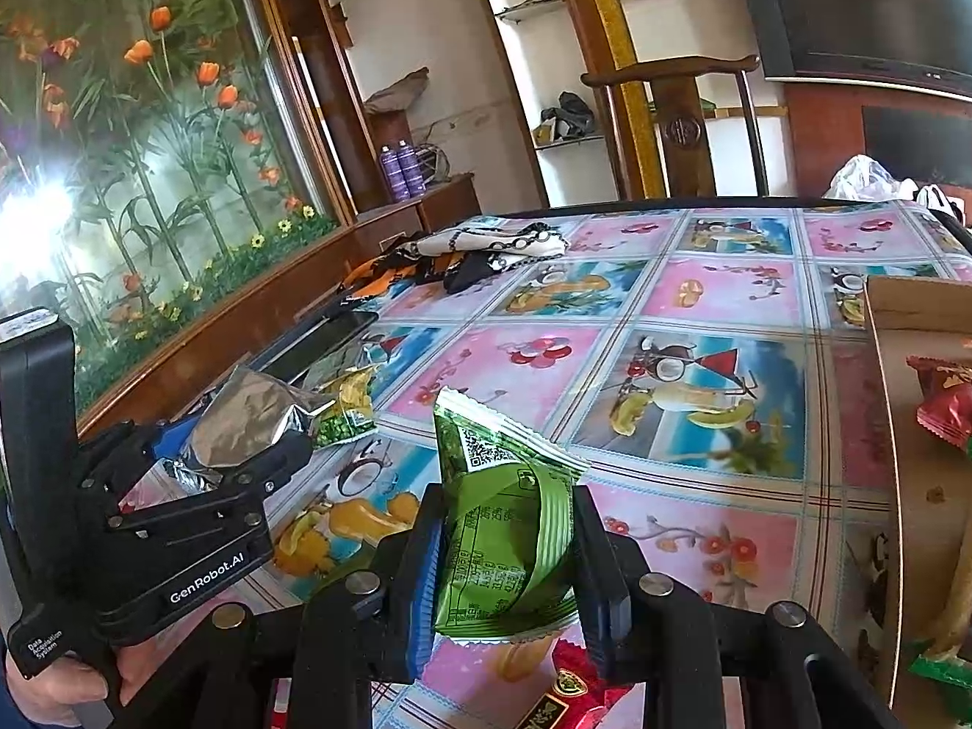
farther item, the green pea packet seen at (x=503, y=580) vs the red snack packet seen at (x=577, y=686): The red snack packet
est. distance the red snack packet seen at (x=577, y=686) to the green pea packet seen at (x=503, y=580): 7.3 cm
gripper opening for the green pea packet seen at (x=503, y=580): 2.8 cm
